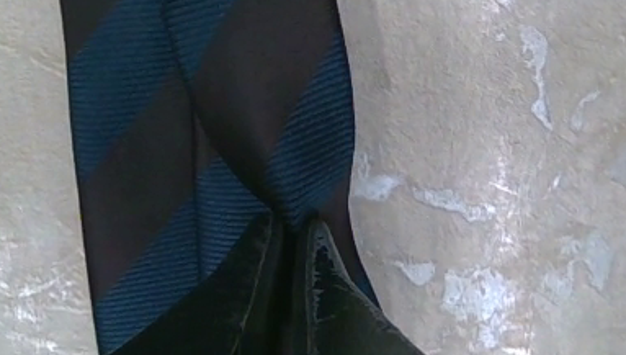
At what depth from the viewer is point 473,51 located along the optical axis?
0.17 metres

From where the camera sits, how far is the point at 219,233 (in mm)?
167

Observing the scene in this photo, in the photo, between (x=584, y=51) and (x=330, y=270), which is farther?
(x=584, y=51)

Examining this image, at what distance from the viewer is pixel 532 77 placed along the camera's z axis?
0.17 m

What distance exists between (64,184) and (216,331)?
0.308ft

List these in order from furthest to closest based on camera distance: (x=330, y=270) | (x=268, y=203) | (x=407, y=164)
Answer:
(x=407, y=164)
(x=268, y=203)
(x=330, y=270)

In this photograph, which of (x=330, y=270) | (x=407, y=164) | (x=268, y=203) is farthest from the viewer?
(x=407, y=164)

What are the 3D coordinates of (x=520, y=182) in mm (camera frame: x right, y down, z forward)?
(52, 1, 176)

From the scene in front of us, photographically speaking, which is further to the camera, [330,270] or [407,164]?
[407,164]

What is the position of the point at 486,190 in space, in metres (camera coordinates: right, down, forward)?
(0.043, 0.003, 0.176)

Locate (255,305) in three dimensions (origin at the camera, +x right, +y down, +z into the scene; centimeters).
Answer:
(-0.8, 1.7, 9.6)

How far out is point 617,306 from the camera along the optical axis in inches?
7.47

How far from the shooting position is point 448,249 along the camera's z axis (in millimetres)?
180

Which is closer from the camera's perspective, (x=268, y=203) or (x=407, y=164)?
(x=268, y=203)

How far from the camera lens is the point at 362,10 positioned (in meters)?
0.16

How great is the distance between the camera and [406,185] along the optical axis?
0.17 meters

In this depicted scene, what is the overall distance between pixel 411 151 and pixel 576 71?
0.04 metres

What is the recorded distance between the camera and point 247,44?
0.14 m

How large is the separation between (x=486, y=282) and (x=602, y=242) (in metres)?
0.03

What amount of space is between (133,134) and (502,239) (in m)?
0.10

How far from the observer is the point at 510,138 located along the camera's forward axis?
17.3 cm

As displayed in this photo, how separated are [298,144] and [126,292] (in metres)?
0.06

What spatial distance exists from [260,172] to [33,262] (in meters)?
0.07
